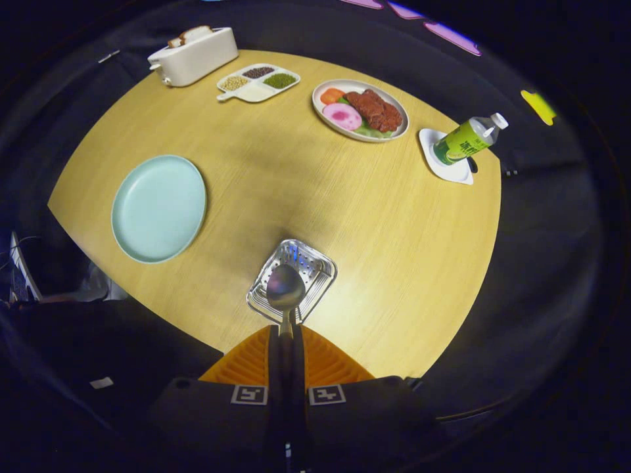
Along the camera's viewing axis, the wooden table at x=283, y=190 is 33.9 centimetres out.
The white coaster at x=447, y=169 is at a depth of 37.8 centimetres.
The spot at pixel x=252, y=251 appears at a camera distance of 32.2 centimetres.
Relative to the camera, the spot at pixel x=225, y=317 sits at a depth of 30.4 centimetres.
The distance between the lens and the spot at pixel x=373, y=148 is 37.0 centimetres.
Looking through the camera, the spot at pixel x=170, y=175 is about 31.0 centimetres away.
